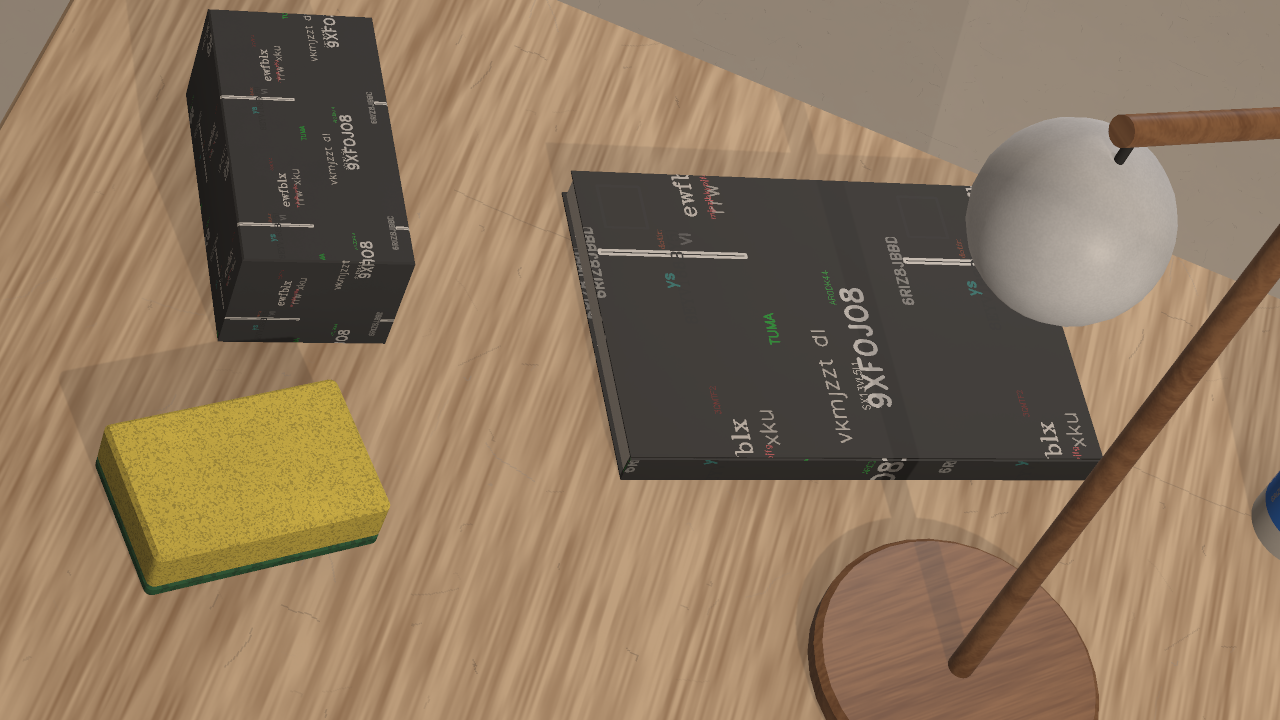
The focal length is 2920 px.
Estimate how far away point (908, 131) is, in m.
2.763
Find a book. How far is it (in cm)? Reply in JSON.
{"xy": [813, 335], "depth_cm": 134.9}
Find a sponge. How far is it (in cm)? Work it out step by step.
Location: (240, 485)
Edges: (114, 513), (368, 454)
Size in the image = sqrt((368 - 114)^2 + (513 - 454)^2) = 261 px
Actual size ≈ 10.8 cm
Distance from the camera = focal length * actual size / size in the image = 2920 * 10.8 / 261 = 120.8 cm
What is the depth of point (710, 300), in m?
1.343
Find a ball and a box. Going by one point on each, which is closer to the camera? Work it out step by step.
Ball: at (1070, 223), depth ≈ 89.7 cm
Box: at (297, 179), depth ≈ 125.7 cm
Compare the depths: 89.7 < 125.7
Answer: ball
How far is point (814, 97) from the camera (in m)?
2.753
